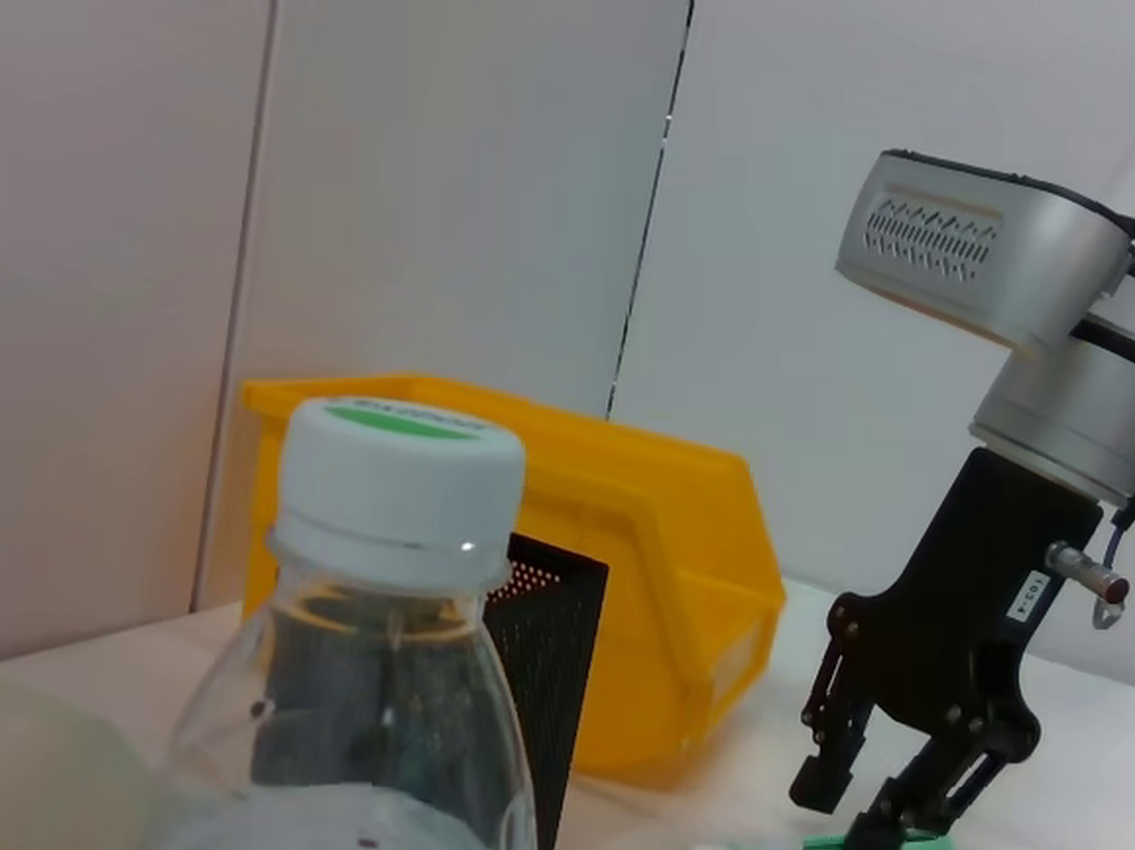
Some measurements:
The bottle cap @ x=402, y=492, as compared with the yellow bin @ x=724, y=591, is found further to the left in the image.
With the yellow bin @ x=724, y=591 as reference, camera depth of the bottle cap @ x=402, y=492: closer.
